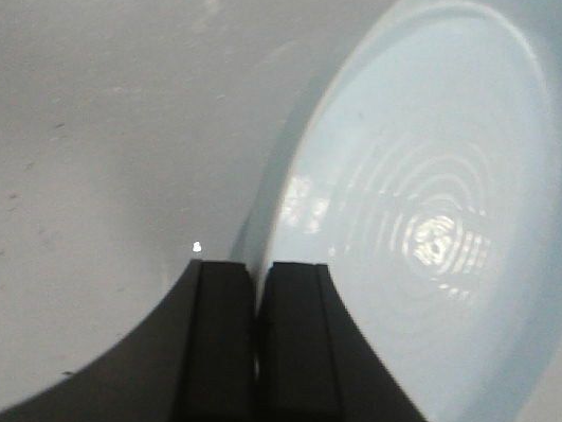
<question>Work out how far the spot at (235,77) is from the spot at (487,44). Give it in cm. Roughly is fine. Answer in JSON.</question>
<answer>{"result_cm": 9}</answer>
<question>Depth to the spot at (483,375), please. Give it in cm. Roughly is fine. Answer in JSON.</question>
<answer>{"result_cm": 23}</answer>
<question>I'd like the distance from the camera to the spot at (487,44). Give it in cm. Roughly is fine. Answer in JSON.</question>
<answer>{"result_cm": 19}</answer>
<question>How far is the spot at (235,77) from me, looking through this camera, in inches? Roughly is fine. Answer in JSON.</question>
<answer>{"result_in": 8}</answer>
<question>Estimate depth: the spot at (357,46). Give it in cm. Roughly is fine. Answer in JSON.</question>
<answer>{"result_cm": 16}</answer>
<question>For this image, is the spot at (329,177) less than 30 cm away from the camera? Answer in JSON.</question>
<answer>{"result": true}</answer>
